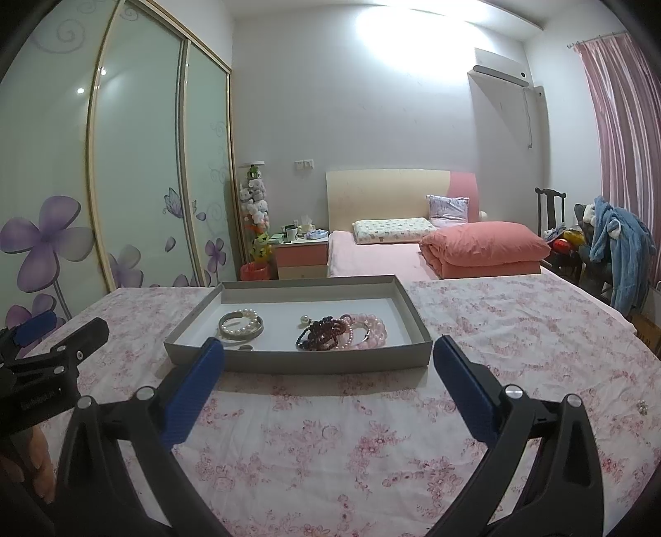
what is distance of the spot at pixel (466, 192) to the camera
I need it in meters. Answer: Depth: 2.112 m.
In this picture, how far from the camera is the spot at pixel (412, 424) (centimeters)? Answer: The camera is 18.6 cm from the spot at pixel (412, 424).
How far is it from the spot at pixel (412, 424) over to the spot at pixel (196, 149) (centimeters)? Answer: approx 196.3 cm
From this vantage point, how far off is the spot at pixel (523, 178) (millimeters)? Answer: That's 2094 mm.
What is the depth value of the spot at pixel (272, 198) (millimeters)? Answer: It's 2279 mm away.
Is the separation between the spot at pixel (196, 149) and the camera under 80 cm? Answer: no
